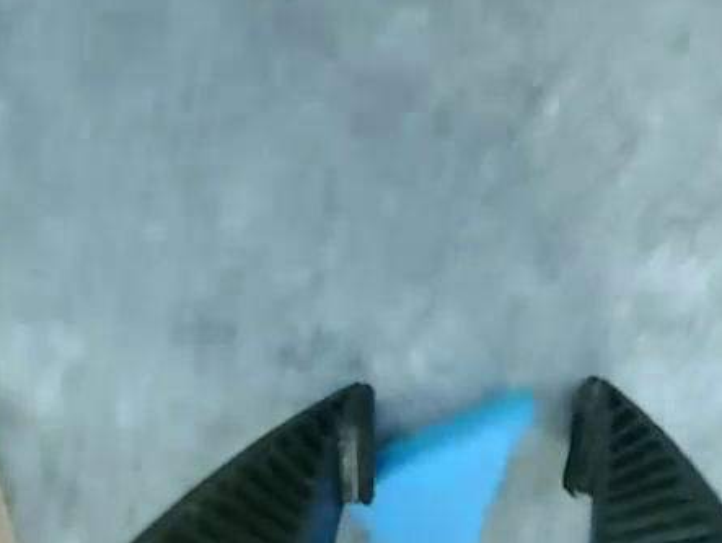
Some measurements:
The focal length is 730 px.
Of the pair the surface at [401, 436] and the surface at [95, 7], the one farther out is the surface at [401, 436].
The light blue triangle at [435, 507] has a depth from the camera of 12 centimeters.
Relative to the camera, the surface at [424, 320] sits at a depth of 12 centimeters.
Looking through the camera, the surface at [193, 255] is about 12 centimeters away.
